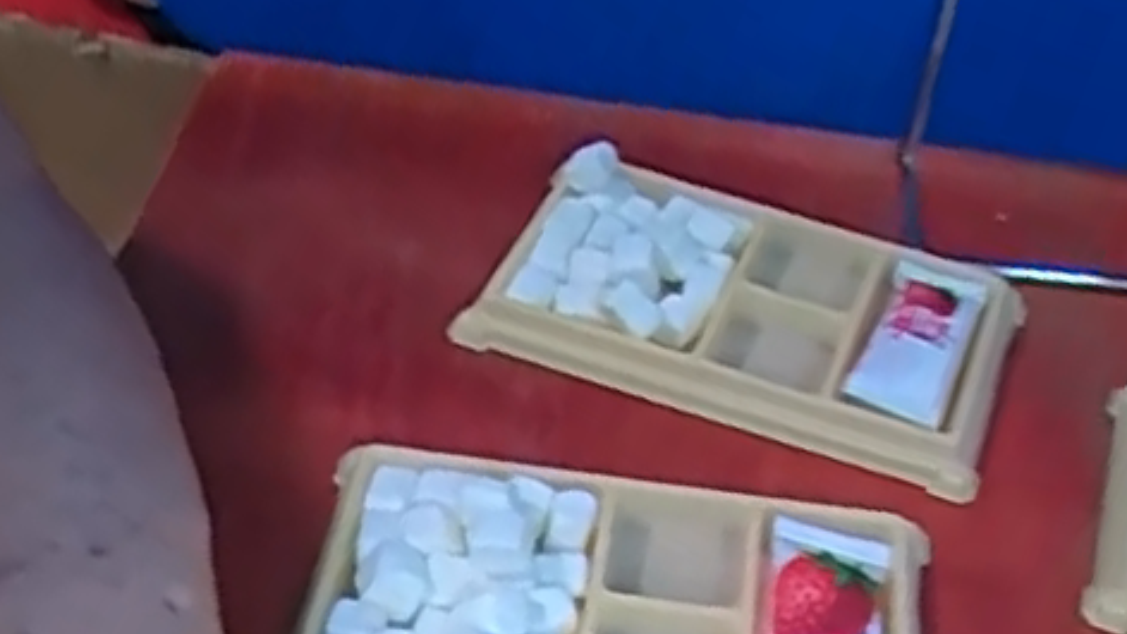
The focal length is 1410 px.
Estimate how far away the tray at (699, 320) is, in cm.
37.8
